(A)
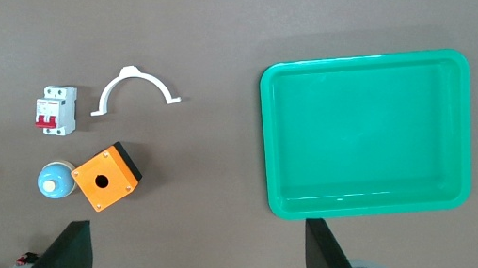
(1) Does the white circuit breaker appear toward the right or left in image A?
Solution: left
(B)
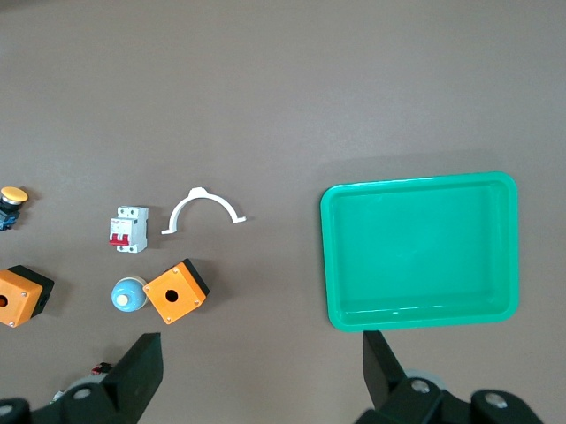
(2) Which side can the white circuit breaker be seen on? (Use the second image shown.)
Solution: left
